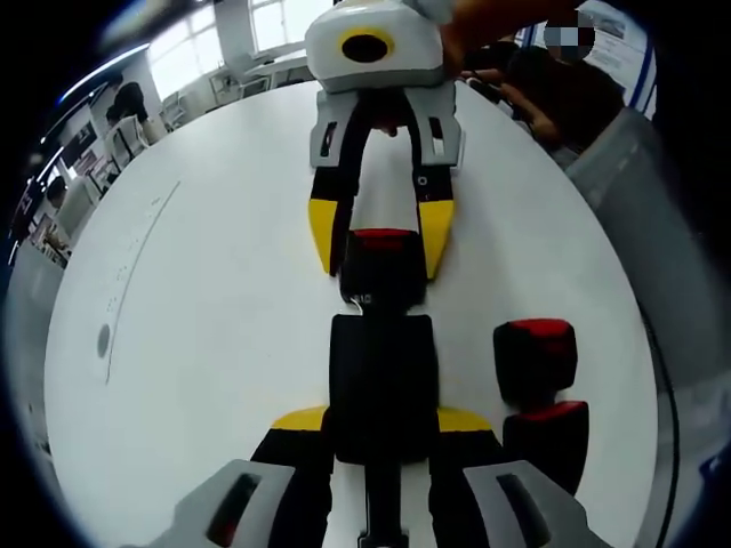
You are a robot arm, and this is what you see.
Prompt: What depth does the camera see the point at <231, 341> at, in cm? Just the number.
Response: 14.2

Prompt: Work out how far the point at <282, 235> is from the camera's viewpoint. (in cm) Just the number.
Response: 18.1

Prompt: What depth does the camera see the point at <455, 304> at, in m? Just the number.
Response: 0.152

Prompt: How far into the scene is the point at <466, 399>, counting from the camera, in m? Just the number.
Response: 0.125

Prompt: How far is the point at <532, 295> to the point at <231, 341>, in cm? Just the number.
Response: 21.9

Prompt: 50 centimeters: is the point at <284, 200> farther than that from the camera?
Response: Nope.

